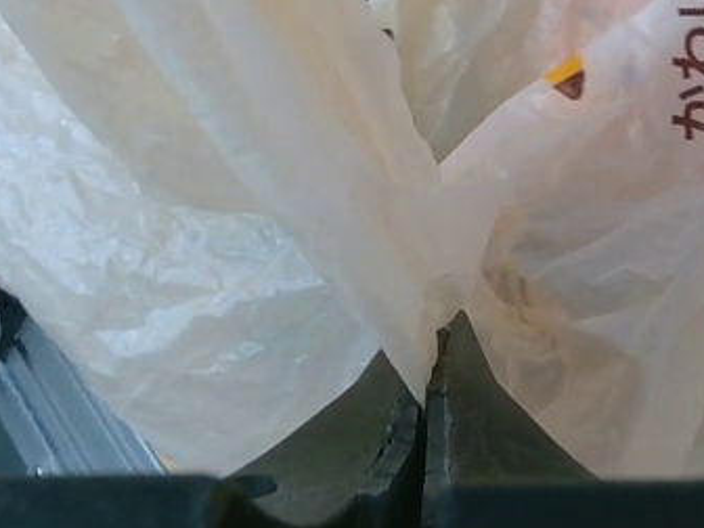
1. Which is further into the scene, point (233, 359) or point (635, 403)?
[A] point (233, 359)
[B] point (635, 403)
A
2. Looking at this photo, would you say point (543, 49) is nearer to the camera than point (589, 407)?
[A] Yes
[B] No
B
3. Please tell me the depth of point (560, 294) as seen from the camera.
[A] 16.7cm
[B] 8.5cm
A
